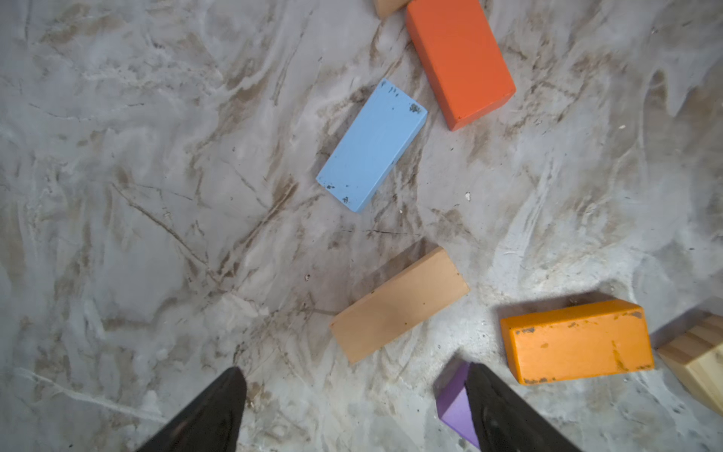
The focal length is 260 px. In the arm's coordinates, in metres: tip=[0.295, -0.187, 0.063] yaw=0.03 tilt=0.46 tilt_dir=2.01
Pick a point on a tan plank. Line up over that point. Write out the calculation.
Tan plank: at (398, 305)
Spot straight below the gripper: (372, 332)
Offset right in the image ≈ 0.014 m
Offset up in the image ≈ 0.015 m
Image right, in the arm's axes = (cos(yaw), sin(yaw)) = (cos(0.03), sin(0.03)) = (1.000, 0.030)
Image up, in the arm's axes = (-sin(yaw), cos(yaw)) = (-0.030, 1.000)
Move = offset right × image right + offset up × image up = 0.014 × (1.000, 0.030) + 0.015 × (-0.030, 1.000) = (0.014, 0.015) m
Goal = tip + move = (0.295, -0.187) + (0.014, 0.015) = (0.309, -0.172) m
Distance to move = √(0.014² + 0.015²) = 0.021 m
Lined up before the move (within 0.02 m)? 0.021 ≥ 0.02, so no
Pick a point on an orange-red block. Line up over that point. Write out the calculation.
Orange-red block: at (459, 62)
Spot straight below the gripper: (372, 332)
Offset right in the image ≈ 0.044 m
Offset up in the image ≈ 0.128 m
Image right, in the arm's axes = (cos(yaw), sin(yaw)) = (cos(0.03), sin(0.03)) = (1.000, 0.030)
Image up, in the arm's axes = (-sin(yaw), cos(yaw)) = (-0.030, 1.000)
Move = offset right × image right + offset up × image up = 0.044 × (1.000, 0.030) + 0.128 × (-0.030, 1.000) = (0.040, 0.129) m
Goal = tip + move = (0.295, -0.187) + (0.040, 0.129) = (0.335, -0.058) m
Distance to move = √(0.040² + 0.129²) = 0.135 m
Lined up before the move (within 0.02 m)? 0.135 ≥ 0.02, so no
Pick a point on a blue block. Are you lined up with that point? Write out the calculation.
Blue block: at (371, 146)
Spot straight below the gripper: (372, 332)
Offset right in the image ≈ 0.001 m
Offset up in the image ≈ 0.093 m
Image right, in the arm's axes = (cos(yaw), sin(yaw)) = (cos(0.03), sin(0.03)) = (1.000, 0.030)
Image up, in the arm's axes = (-sin(yaw), cos(yaw)) = (-0.030, 1.000)
Move = offset right × image right + offset up × image up = 0.001 × (1.000, 0.030) + 0.093 × (-0.030, 1.000) = (-0.002, 0.093) m
Goal = tip + move = (0.295, -0.187) + (-0.002, 0.093) = (0.293, -0.094) m
Distance to move = √((-0.002)² + 0.093²) = 0.093 m
Lined up (within 0.02 m)? 0.093 ≥ 0.02, so no
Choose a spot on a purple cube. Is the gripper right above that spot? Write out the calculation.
Purple cube: at (453, 403)
Spot straight below the gripper: (372, 332)
Offset right in the image ≈ 0.043 m
Offset up in the image ≈ -0.033 m
Image right, in the arm's axes = (cos(yaw), sin(yaw)) = (cos(0.03), sin(0.03)) = (1.000, 0.030)
Image up, in the arm's axes = (-sin(yaw), cos(yaw)) = (-0.030, 1.000)
Move = offset right × image right + offset up × image up = 0.043 × (1.000, 0.030) + (-0.033) × (-0.030, 1.000) = (0.044, -0.032) m
Goal = tip + move = (0.295, -0.187) + (0.044, -0.032) = (0.339, -0.219) m
Distance to move = √(0.044² + (-0.032)²) = 0.054 m
Lined up (within 0.02 m)? 0.054 ≥ 0.02, so no
